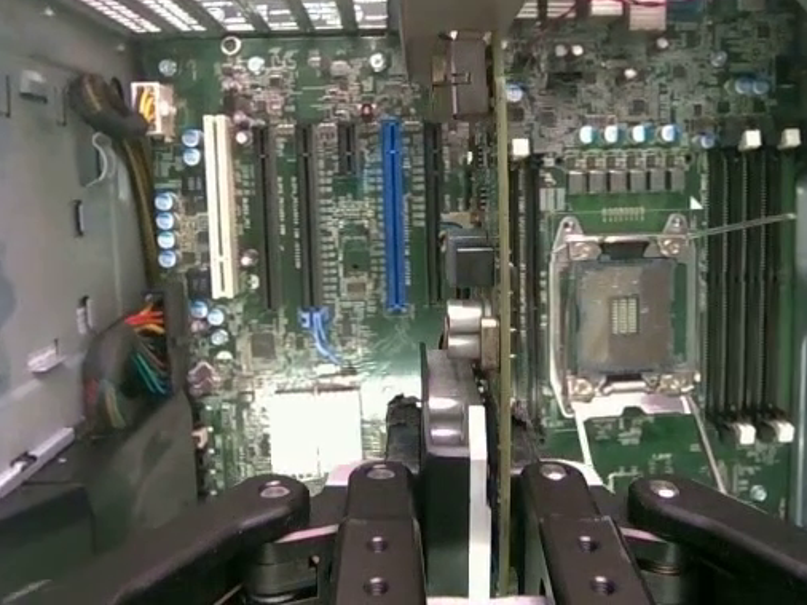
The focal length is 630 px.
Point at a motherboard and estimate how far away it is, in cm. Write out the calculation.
Position in the image: (313, 182)
Endpoints: (159, 240), (790, 250)
Size in the image = sqrt((790 - 159)^2 + (250 - 240)^2) = 631 px
Real size: about 31.5 cm
Depth = focal length * real size / size in the image = 630 * 31.5 / 631 = 31.5 cm
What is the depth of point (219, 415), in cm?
31.2
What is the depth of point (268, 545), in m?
0.091
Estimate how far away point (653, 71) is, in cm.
31.1
